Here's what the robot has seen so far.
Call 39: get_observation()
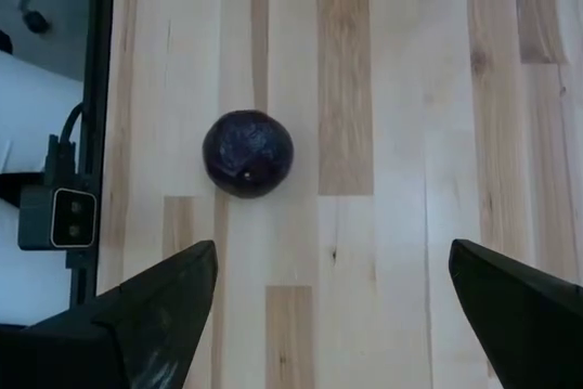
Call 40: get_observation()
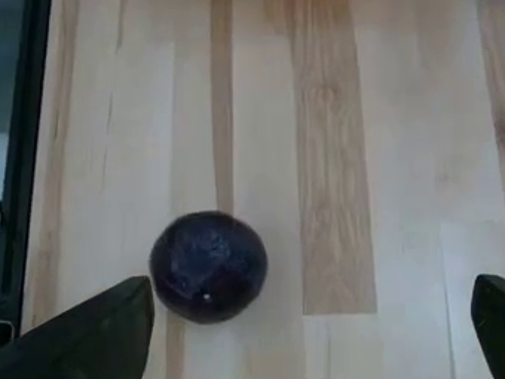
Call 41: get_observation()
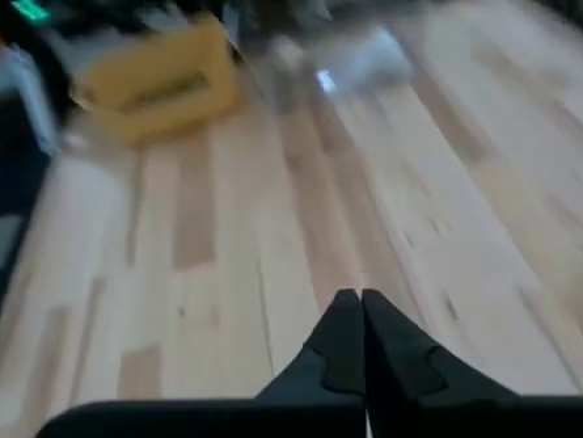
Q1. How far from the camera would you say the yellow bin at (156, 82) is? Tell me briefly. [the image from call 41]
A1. Approximately 642 millimetres.

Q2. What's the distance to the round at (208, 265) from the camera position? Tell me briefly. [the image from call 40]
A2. 261 millimetres or so.

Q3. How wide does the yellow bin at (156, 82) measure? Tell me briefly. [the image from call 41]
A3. Close to 196 millimetres.

